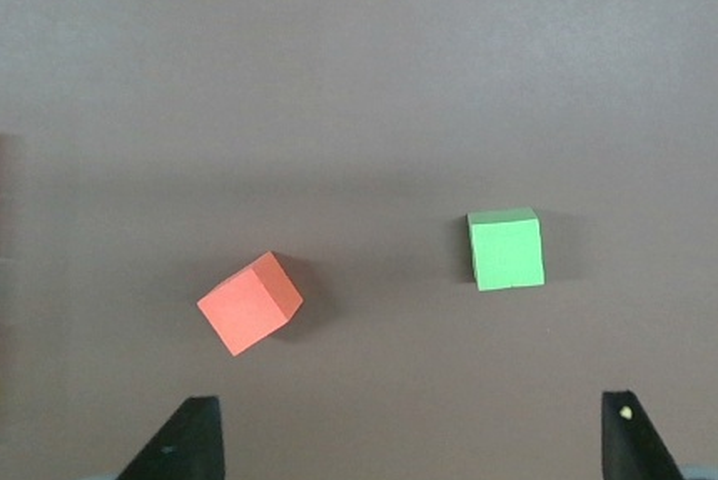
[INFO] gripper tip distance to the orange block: 0.45 metres
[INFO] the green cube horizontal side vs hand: right
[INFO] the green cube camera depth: 0.56 metres
